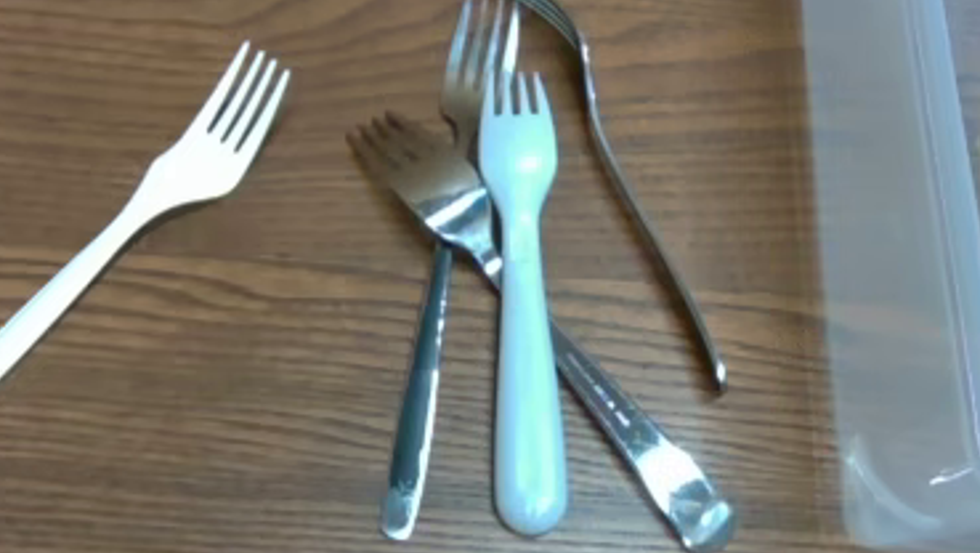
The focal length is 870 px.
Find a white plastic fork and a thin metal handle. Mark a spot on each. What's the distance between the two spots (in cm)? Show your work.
White plastic fork: at (519, 136), depth ≈ 28.5 cm
Thin metal handle: at (412, 447), depth ≈ 26.8 cm
Gap in the image plane ≈ 10.7 cm
Depth gap = 28.5 - 26.8 = 1.7 cm
Straight-line distance = √(gap in the image plane² + depth gap²) = √(10.7² + 1.7²) = 10.8 cm
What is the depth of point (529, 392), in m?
0.268
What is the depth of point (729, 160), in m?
0.320
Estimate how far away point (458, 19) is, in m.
0.331
